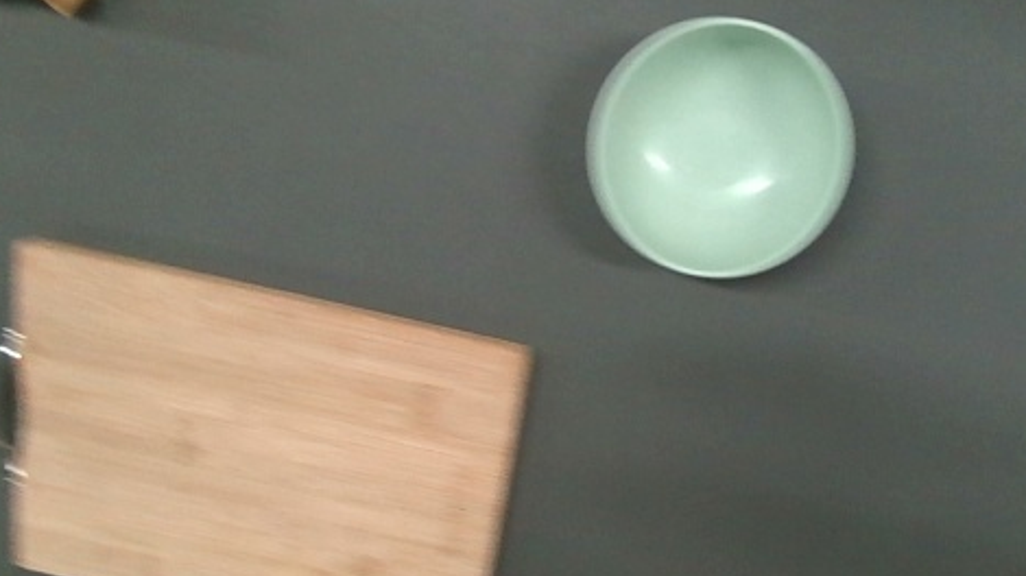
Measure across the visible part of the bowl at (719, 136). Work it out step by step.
True size ≈ 13.8 cm
Edges: (720, 18), (720, 276)
Apparent size = 276 - 18 = 258 px
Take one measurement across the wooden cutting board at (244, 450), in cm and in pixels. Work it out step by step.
True size ≈ 33.9 cm
Edges: (18, 400), (506, 509)
Apparent size = √((506 - 18)² + (509 - 400)²) = 500 px
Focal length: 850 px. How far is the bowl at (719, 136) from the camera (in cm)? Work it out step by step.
Depth = focal length · true size / apparent size = 850 · 13.8 / 258 = 45.5 cm
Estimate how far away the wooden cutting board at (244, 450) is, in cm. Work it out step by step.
Depth = focal length · true size / apparent size = 850 · 33.9 / 500 = 57.6 cm
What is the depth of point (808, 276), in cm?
52.0
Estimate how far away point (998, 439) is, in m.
0.539
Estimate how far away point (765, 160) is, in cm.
49.0
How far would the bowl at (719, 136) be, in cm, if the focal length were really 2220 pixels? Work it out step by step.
Depth = focal length · true size / apparent size = 2220 · 13.8 / 258 = 118.7 cm
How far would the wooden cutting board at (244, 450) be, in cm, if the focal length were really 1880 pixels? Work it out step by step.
Depth = focal length · true size / apparent size = 1880 · 33.9 / 500 = 127.5 cm
